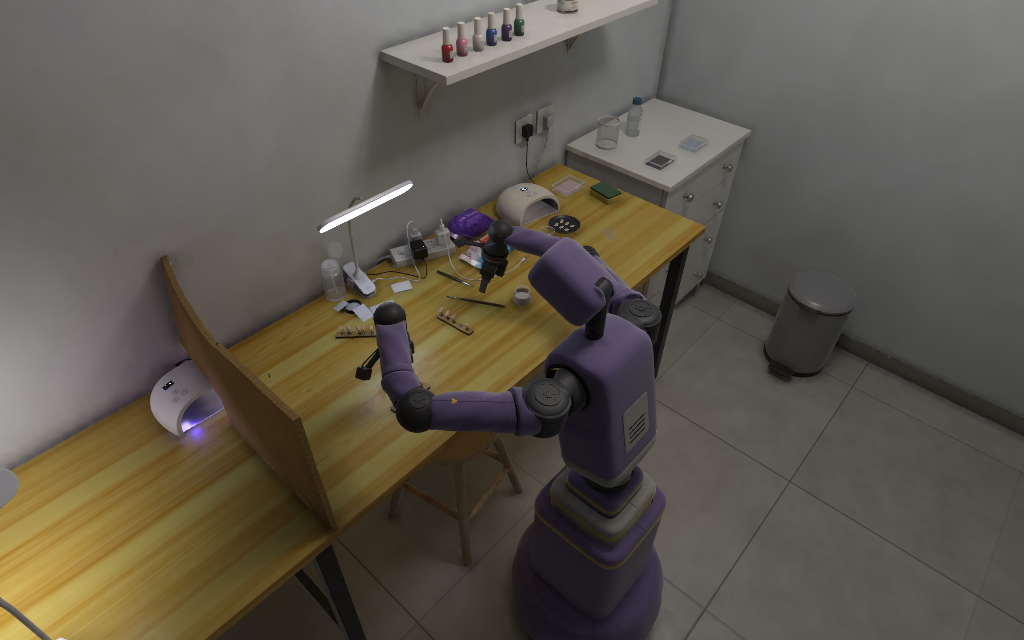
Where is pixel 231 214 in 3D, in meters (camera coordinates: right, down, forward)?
(-0.648, -0.244, 1.434)

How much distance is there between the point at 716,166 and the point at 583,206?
621mm

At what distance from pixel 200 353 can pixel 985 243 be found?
2.43 meters

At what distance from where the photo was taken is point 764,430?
2.34m

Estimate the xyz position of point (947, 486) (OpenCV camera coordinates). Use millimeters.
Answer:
(1525, 583, 2172)

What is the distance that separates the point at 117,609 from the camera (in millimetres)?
1102

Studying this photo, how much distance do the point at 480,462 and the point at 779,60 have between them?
5.983ft

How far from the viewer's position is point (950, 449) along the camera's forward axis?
229.0 centimetres

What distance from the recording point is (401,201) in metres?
1.83

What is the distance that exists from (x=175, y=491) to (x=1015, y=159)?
2518 mm

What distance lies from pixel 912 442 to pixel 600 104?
1.73 metres

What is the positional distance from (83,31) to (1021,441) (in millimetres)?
3077

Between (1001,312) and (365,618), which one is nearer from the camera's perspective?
(365,618)

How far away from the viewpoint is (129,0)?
109.4 centimetres

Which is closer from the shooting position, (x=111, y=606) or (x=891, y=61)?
(x=111, y=606)

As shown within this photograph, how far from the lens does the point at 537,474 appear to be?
2.19 meters

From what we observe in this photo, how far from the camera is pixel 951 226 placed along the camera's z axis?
2.16m

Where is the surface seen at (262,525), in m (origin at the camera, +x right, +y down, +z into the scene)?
(-0.493, 0.406, 1.225)

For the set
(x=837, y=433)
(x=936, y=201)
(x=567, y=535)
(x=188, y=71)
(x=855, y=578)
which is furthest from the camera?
(x=837, y=433)

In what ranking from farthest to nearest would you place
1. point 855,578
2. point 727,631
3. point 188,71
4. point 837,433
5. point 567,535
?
point 837,433 → point 855,578 → point 727,631 → point 567,535 → point 188,71

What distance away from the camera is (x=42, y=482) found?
1.29m

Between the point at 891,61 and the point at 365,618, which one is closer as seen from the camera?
the point at 365,618

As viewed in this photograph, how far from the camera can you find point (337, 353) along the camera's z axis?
157.9 cm
